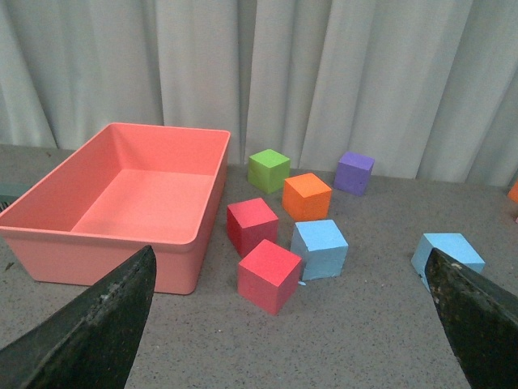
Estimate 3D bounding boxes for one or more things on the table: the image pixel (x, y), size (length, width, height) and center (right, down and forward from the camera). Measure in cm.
1. red cube: [268, 275]; [6.4, 5.8, 6.0]; [1.4, 11.2, 42.0] cm

